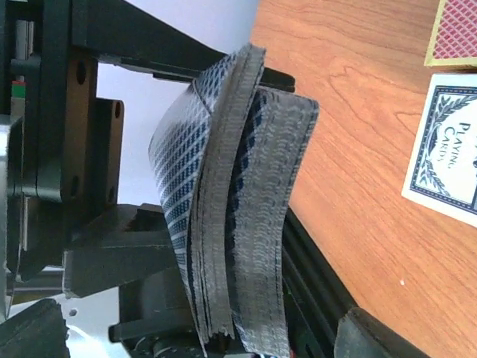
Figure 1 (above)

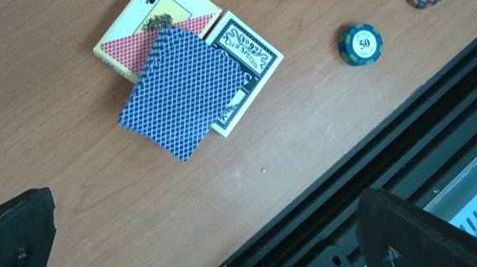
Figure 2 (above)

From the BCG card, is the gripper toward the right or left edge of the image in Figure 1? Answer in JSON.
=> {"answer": "left"}
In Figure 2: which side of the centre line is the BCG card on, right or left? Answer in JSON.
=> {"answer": "left"}
